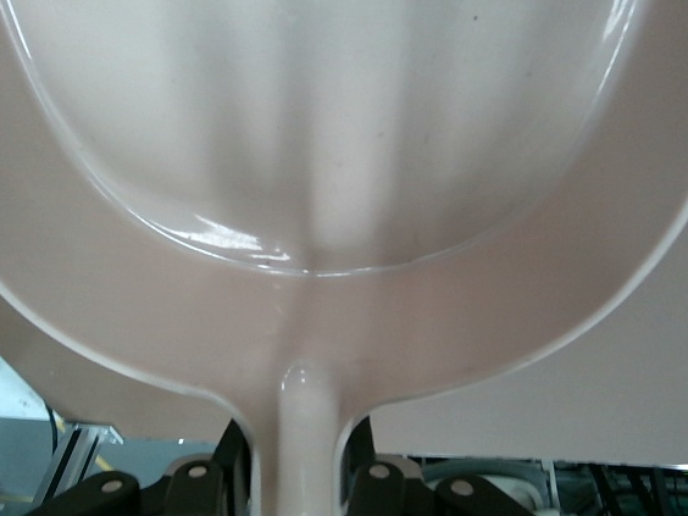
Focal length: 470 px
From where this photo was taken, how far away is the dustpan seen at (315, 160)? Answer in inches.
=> Roughly 6.9in.
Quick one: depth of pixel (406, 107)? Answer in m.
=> Looks like 0.166m.
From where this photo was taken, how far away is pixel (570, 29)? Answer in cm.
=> The depth is 15.5cm.
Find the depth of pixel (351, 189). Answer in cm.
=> I'd say 17.9cm.
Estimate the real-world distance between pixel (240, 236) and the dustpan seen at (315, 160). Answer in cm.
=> I get 4.3cm.
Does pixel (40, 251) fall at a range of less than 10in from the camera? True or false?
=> True
